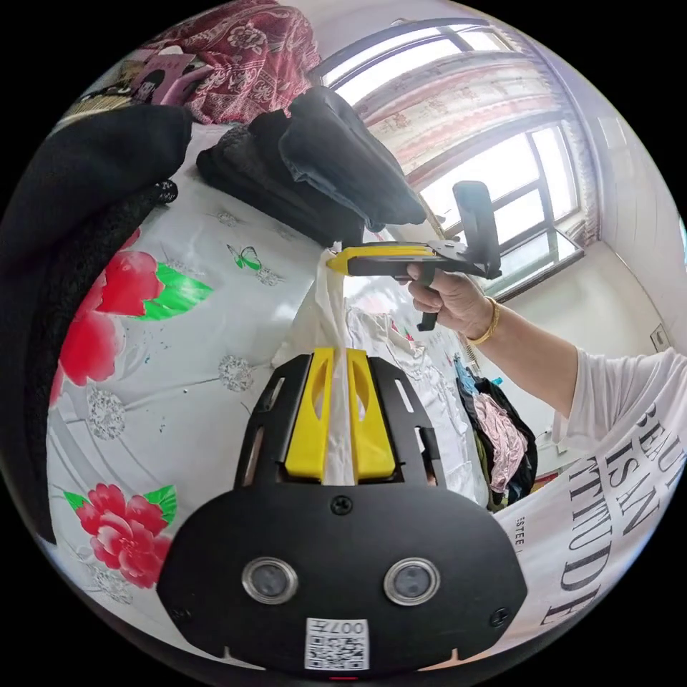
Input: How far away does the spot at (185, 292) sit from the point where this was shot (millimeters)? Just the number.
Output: 167
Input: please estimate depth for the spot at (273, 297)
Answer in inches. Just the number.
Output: 10.5
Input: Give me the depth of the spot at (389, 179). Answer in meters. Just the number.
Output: 0.328
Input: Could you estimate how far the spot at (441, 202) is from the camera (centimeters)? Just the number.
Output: 169.7
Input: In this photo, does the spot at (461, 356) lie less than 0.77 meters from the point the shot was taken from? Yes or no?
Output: No
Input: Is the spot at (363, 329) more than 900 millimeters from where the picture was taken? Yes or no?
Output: No
